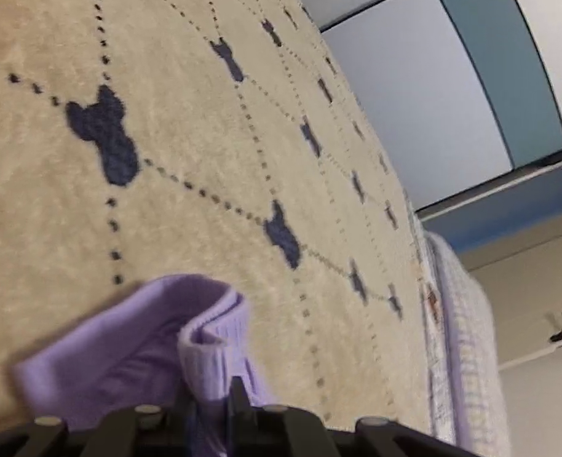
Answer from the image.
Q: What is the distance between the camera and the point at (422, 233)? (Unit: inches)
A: The point at (422, 233) sits about 59.8 in away.
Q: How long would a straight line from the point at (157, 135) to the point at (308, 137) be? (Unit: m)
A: It's about 0.390 m.
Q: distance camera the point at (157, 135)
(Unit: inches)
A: About 11.8 in from the camera.
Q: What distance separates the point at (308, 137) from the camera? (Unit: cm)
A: Depth: 66.3 cm.
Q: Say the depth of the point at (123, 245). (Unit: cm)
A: 22.9 cm, roughly.
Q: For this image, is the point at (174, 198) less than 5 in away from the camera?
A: no
